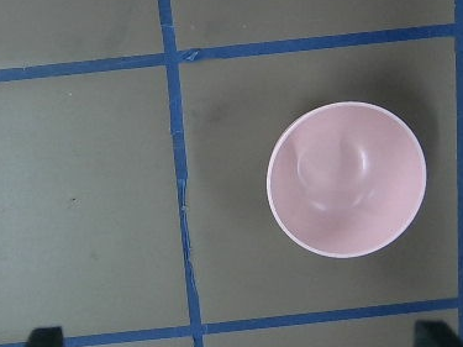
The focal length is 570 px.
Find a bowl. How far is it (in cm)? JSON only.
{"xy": [347, 179], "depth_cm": 47.6}
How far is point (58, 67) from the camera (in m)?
0.46
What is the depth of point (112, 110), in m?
0.47
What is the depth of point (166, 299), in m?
0.50
